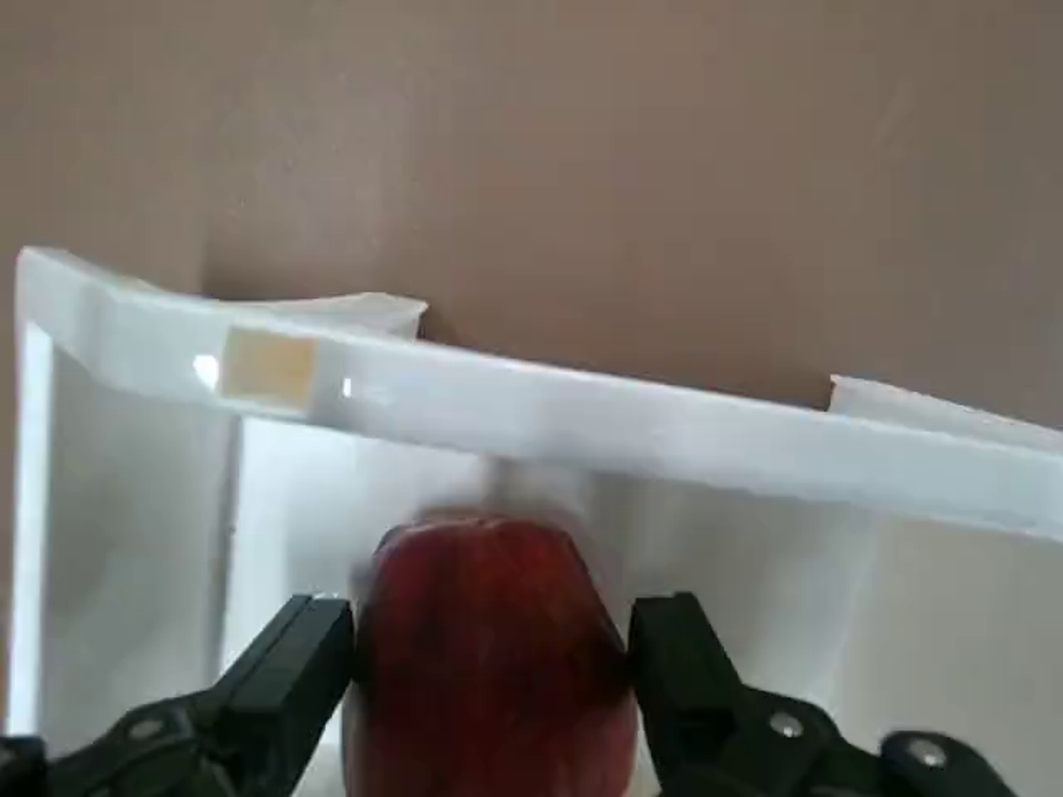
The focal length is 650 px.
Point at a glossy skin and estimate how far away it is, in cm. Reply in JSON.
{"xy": [495, 693], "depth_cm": 11.8}
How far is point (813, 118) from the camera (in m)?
0.18
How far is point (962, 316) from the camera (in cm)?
19.1
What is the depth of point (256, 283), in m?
0.17
